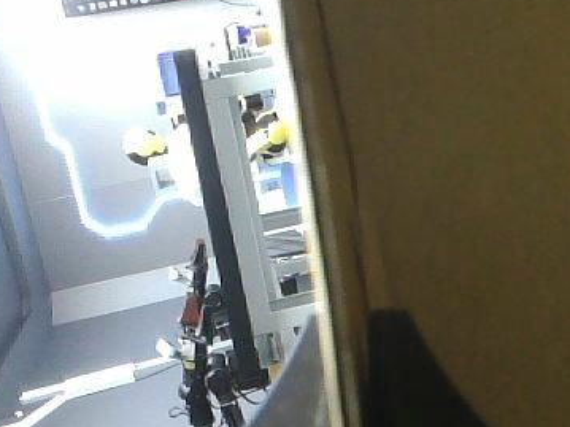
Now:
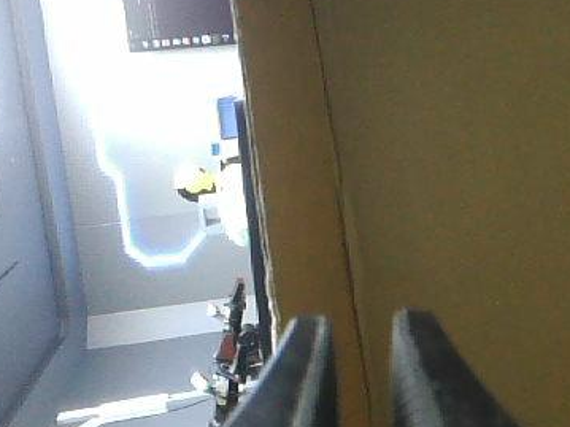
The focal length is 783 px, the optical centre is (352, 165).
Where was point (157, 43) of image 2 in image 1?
[94, 6]
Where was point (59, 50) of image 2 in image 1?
out of view
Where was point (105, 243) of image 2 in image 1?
[61, 217]
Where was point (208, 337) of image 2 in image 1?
[172, 302]
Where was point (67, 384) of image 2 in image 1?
[31, 364]
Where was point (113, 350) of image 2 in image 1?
[77, 324]
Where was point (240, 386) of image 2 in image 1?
[208, 348]
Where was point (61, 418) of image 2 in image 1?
[25, 398]
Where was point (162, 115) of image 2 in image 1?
[107, 81]
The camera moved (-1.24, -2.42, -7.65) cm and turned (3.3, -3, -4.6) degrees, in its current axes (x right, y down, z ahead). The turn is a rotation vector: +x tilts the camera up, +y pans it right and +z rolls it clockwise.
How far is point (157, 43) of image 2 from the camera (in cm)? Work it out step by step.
Match in image 1: (94, 6)
Lens distortion: small
Corrected for the turn = (94, 6) rotated by (-3.3, 3, 4.6) degrees = (152, 37)
Parallax in y = 37 - 43 = -6 px, too small to triangulate
Estimated depth: about 527.6 cm
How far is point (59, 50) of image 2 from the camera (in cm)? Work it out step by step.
Match in image 1: out of view, so can't triangulate
Estimated depth: about 523.7 cm
